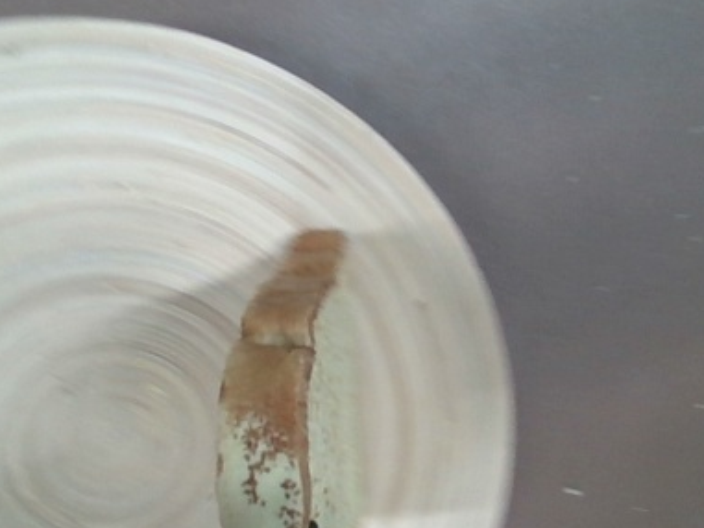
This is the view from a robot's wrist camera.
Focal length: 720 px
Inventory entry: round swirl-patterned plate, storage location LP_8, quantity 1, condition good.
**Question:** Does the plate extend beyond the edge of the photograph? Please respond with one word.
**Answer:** Yes

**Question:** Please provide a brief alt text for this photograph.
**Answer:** Brown-crusted pale green slice on a plate

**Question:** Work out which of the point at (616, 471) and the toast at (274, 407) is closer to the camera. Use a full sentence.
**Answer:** Of the point at (616, 471) and the toast at (274, 407), the camera is closer to the toast at (274, 407).

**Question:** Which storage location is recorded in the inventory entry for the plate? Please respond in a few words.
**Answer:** LP_8

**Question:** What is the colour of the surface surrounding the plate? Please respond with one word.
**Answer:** Grey

